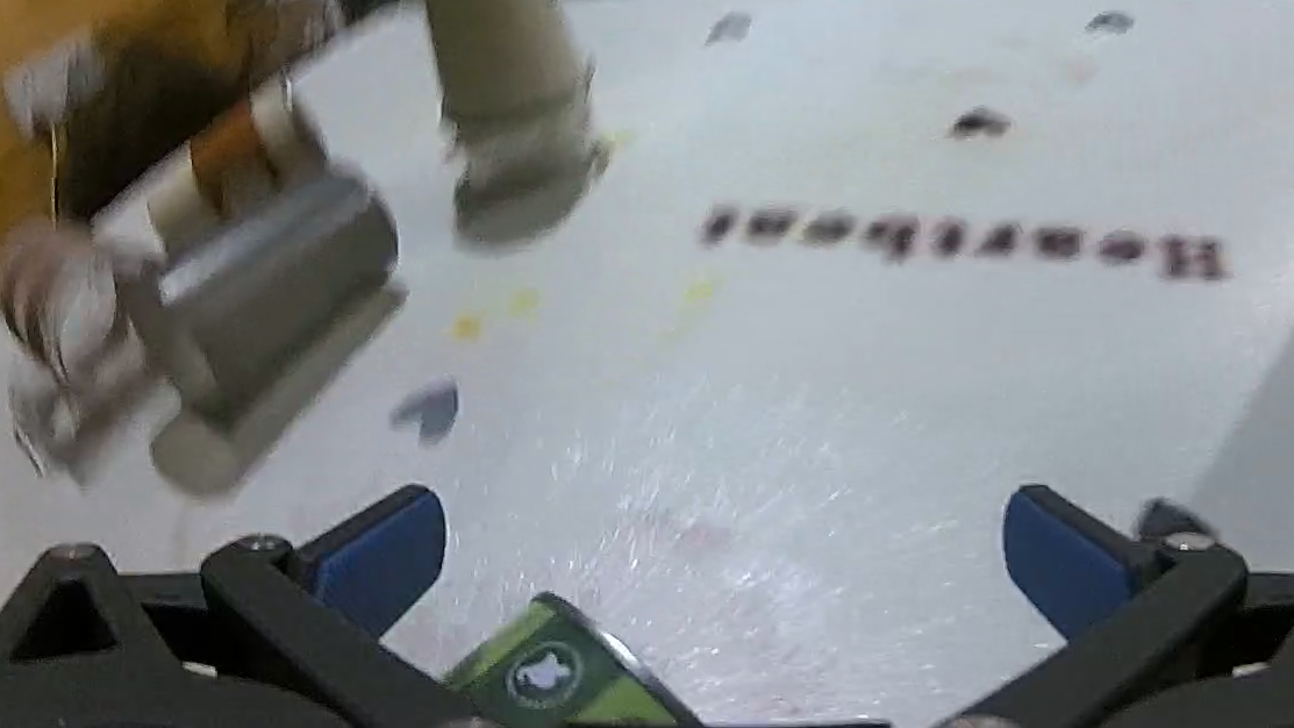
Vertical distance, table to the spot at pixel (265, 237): 2.3 in
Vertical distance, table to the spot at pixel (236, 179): 2.0 in
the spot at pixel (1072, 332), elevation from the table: 0.0 in
